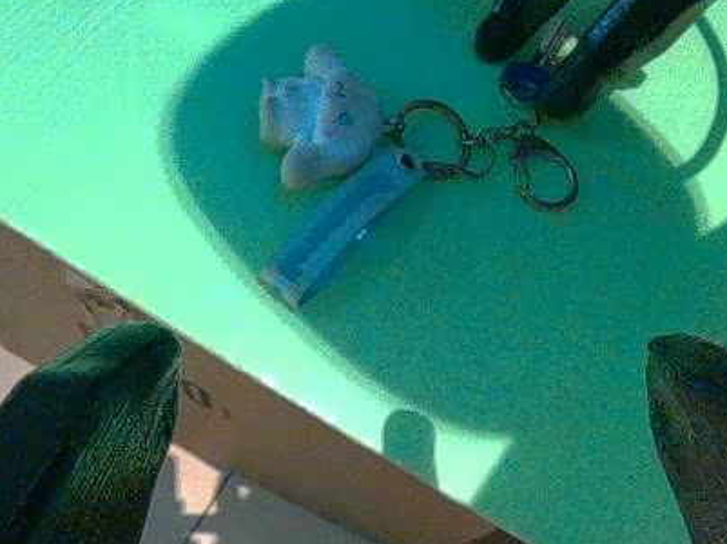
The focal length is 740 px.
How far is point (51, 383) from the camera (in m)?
0.08
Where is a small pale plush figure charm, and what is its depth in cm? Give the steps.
Location: (319, 116)
Opposite edges: (263, 143), (370, 89)
Apparent span = √((370 − 263)² + (143 − 89)²) = 120 px
True span ≈ 3.6 cm
Distance = focal length × true span / apparent span = 740 × 3.6 / 120 = 22.2 cm
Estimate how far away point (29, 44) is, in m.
0.23
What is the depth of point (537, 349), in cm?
21.1
